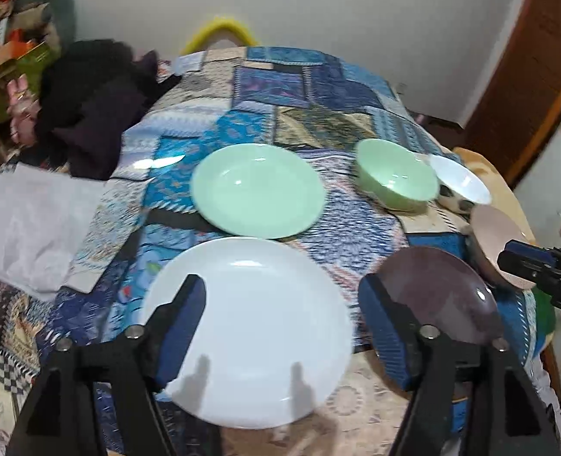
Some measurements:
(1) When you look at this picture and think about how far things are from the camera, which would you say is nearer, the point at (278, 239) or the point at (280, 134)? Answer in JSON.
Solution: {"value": "point at (278, 239)"}
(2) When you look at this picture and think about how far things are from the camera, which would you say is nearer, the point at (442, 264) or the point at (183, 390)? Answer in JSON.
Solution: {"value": "point at (183, 390)"}
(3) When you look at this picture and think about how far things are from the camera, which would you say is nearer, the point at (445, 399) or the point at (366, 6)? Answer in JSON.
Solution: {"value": "point at (445, 399)"}
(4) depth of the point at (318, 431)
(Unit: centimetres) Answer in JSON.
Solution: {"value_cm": 17.6}
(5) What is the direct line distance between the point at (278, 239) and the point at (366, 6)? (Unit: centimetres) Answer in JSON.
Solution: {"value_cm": 159.1}
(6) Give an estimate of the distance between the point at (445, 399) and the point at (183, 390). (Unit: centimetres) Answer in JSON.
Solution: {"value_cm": 19.3}
